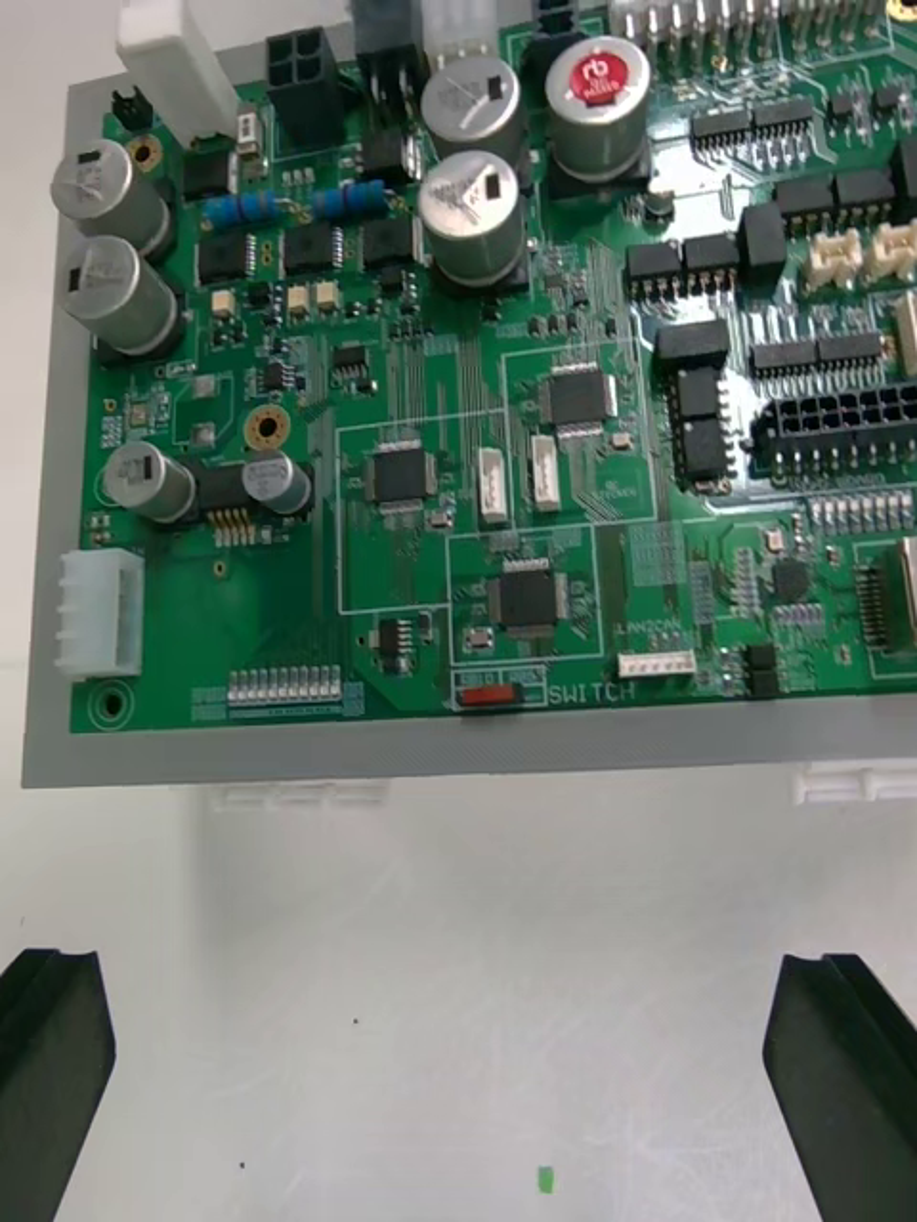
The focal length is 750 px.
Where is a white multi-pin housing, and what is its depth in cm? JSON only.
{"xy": [100, 604], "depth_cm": 13.7}
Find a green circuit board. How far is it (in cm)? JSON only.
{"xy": [342, 608], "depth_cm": 13.7}
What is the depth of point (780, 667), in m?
0.122
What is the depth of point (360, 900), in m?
0.284
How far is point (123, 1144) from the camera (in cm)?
28.3
